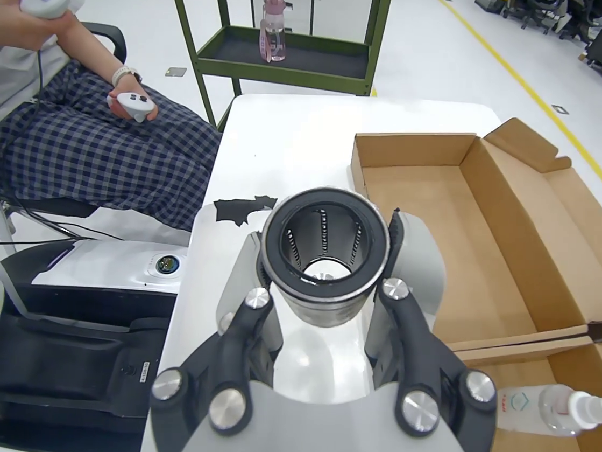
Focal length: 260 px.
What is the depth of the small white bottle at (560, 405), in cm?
19.0
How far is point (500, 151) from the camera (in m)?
0.426
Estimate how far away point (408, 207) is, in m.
0.406
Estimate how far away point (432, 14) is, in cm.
273.8
